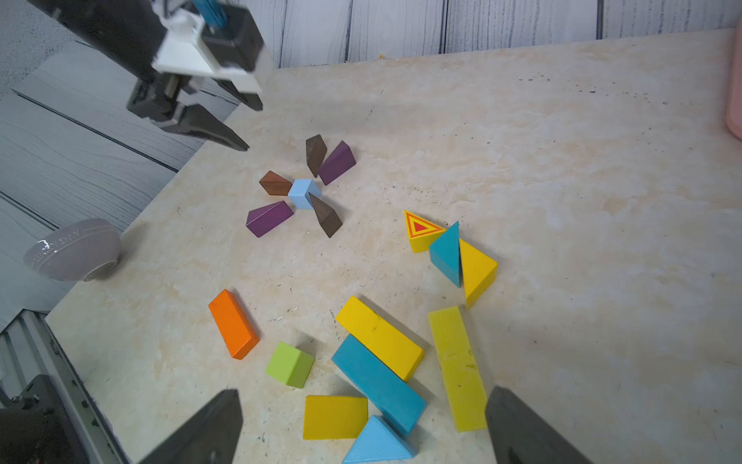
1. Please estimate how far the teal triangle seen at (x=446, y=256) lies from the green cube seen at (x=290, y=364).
Looks like 17.2 centimetres.
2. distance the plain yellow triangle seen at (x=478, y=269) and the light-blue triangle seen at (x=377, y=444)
They're about 15.2 centimetres apart.
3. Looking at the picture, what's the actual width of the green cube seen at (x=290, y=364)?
Around 3.9 centimetres, I'd say.
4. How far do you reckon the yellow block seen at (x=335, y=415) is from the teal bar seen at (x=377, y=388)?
Roughly 4.0 centimetres in a straight line.
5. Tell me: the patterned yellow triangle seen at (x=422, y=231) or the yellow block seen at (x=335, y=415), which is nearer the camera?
The yellow block sits closer.
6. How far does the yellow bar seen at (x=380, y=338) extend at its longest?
Around 8.8 centimetres, longest side.
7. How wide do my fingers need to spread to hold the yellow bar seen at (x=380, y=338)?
I'd say 2.9 centimetres.
